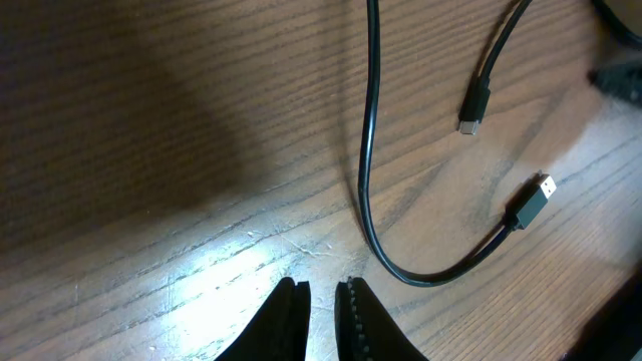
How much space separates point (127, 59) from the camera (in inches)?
4.37

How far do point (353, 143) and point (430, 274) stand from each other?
9.0cm

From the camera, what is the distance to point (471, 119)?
176 mm

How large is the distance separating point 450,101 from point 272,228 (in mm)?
114

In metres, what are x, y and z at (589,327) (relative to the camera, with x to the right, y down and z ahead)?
(0.220, 0.121, 0.267)

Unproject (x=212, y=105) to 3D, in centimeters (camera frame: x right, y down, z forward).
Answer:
(-4.3, -2.9, 12.4)

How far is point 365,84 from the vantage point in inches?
5.95

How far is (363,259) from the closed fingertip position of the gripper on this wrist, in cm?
7.1

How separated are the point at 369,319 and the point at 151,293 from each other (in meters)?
0.094

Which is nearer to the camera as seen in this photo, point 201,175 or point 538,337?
point 201,175

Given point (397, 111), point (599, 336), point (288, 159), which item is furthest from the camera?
point (599, 336)

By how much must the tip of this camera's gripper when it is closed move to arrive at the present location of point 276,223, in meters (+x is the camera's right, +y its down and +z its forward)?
(-0.019, -0.016, 0.046)

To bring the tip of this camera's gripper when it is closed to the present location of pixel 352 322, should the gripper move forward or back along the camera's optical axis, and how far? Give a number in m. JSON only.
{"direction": "back", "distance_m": 0.021}

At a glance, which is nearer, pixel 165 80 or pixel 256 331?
pixel 256 331

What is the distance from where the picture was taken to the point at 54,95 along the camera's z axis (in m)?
0.104

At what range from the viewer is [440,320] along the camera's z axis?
192 millimetres

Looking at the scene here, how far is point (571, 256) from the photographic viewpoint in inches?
9.52

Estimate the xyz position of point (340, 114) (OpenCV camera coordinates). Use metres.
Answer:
(0.008, -0.030, 0.147)

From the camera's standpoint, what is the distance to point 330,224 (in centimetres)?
15.2

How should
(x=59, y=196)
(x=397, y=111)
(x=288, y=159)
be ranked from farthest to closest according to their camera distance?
(x=397, y=111), (x=288, y=159), (x=59, y=196)

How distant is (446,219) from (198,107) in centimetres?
14.1

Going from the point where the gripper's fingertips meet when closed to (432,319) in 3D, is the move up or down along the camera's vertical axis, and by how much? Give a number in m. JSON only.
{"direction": "down", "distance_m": 0.047}

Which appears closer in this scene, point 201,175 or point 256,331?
point 256,331

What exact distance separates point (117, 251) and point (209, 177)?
4.1 centimetres

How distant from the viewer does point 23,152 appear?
0.103 m

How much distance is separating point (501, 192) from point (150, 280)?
0.634ft

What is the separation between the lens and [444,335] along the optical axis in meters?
0.195
